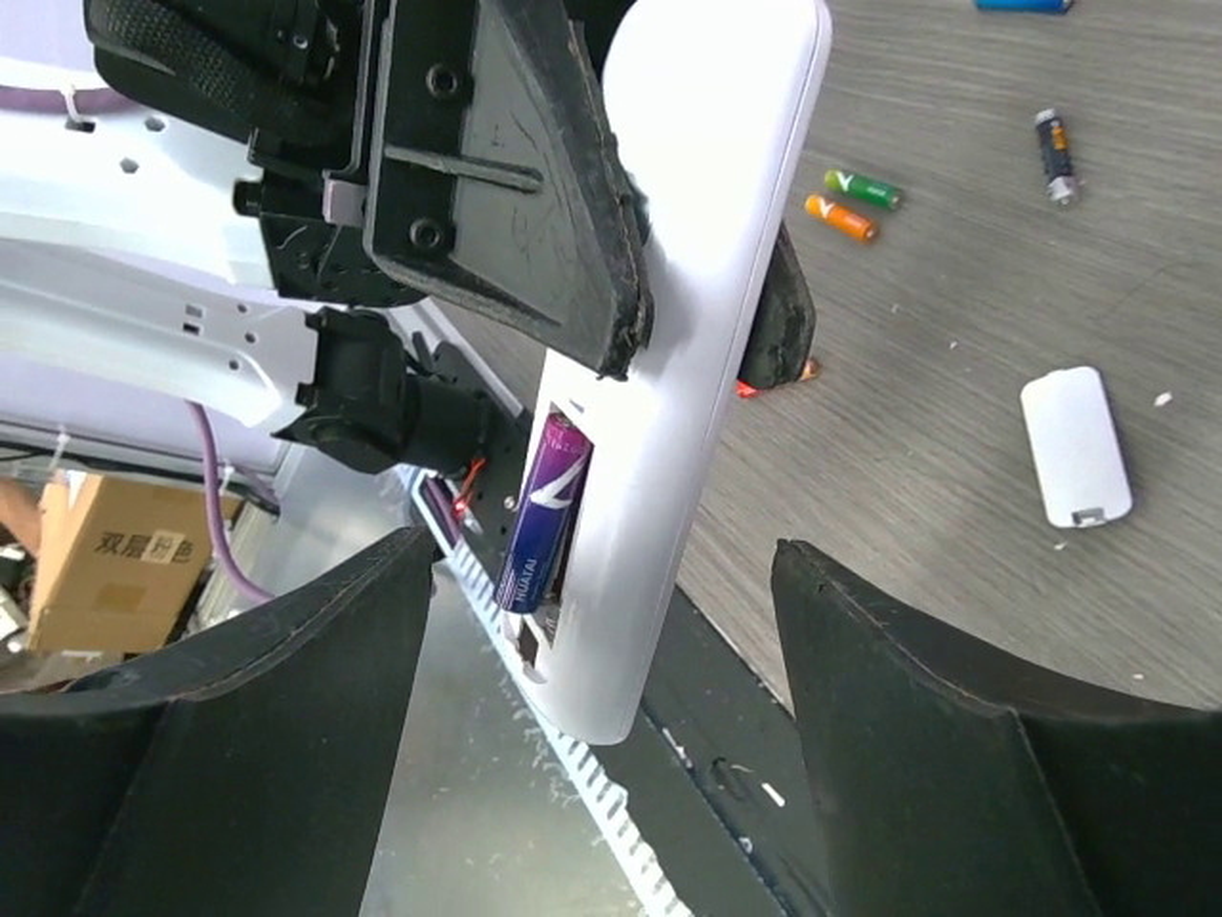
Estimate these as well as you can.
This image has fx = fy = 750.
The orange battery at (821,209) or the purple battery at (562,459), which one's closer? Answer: Should be the purple battery.
